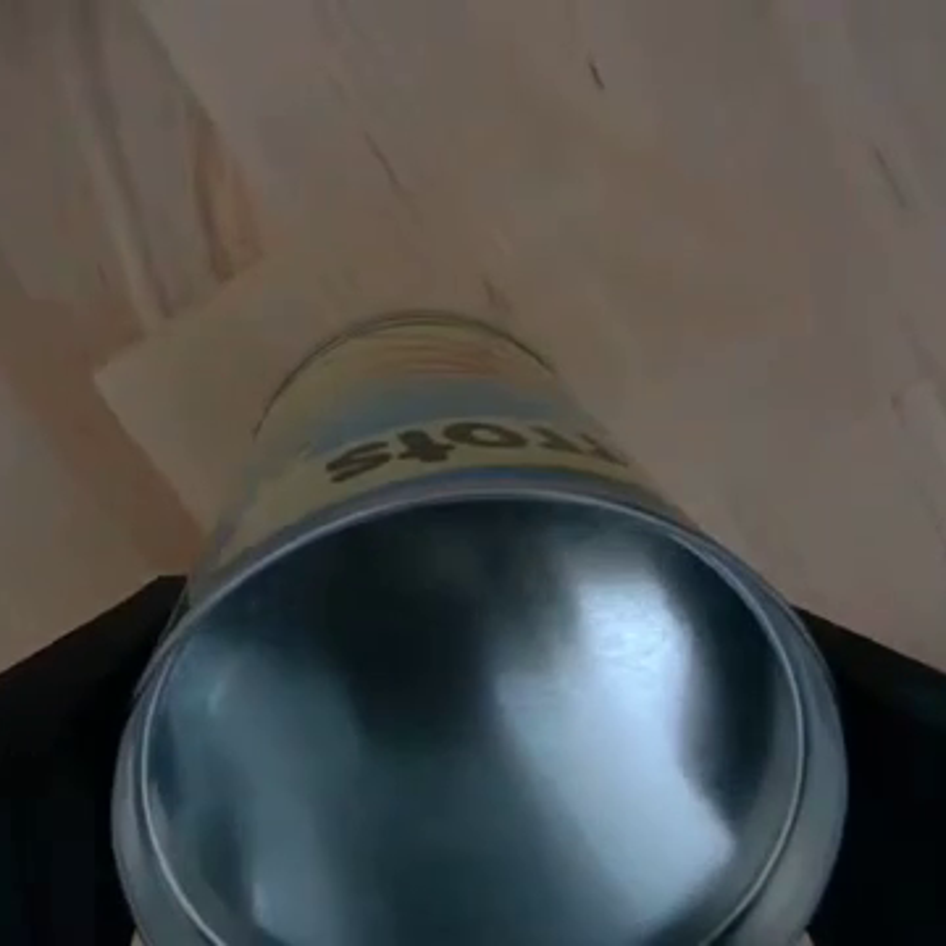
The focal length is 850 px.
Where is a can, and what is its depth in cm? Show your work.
Position in the image: (479, 739)
Endpoints: (172, 629), (802, 629)
Size in pixels = 802 - 172 = 630 px
True size ~ 5.5 cm
Depth = focal length * true size / size in pixels = 850 * 5.5 / 630 = 7.4 cm
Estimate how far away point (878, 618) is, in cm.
18.3
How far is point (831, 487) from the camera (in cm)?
17.4
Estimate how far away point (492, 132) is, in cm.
15.1
